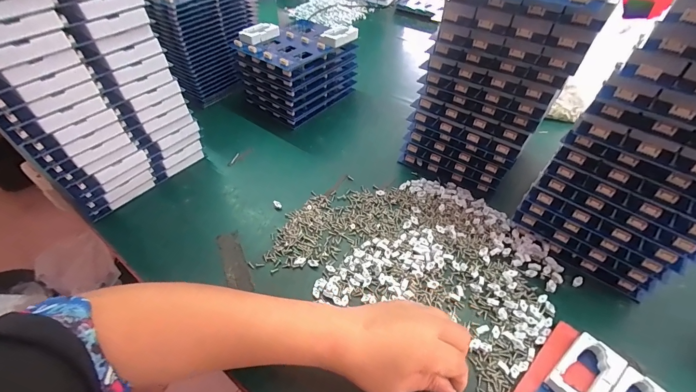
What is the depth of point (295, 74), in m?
0.587
